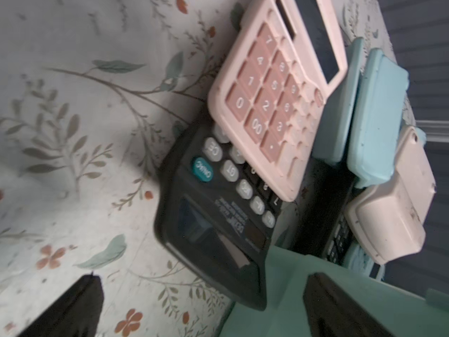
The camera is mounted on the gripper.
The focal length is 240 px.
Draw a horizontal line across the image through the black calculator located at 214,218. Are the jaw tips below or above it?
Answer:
below
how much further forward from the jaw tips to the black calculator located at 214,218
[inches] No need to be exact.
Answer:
2 in
